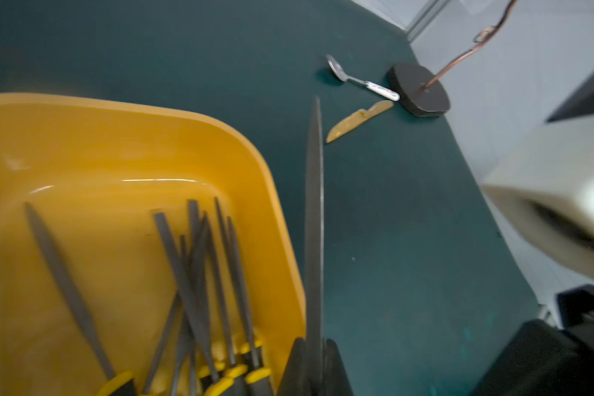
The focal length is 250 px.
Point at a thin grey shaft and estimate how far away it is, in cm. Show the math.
Pixel: (200, 333)
Opposite edges: (157, 213), (217, 381)
Span in pixels = sqrt((217 - 157)^2 + (381 - 213)^2) = 178 px
True span: about 12.0 cm
Distance from the camera = focal length * true span / span in pixels = 250 * 12.0 / 178 = 16.9 cm
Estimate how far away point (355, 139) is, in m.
0.372
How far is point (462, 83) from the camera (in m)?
0.610
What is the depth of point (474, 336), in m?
0.359
